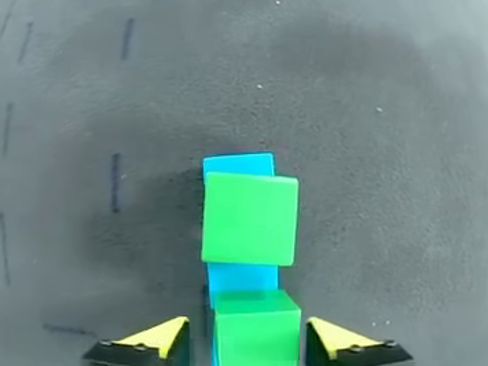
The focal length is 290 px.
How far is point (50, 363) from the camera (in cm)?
14.0
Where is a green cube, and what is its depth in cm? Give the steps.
Position in the image: (250, 212)
Opposite edges: (203, 216), (295, 221)
Apparent size = √((295 − 203)² + (221 − 216)²) = 92 px
True size ≈ 3.0 cm
Depth = focal length × true size ÷ apparent size = 290 × 3.0 ÷ 92 = 9.5 cm
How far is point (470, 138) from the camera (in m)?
0.17
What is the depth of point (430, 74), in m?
0.17
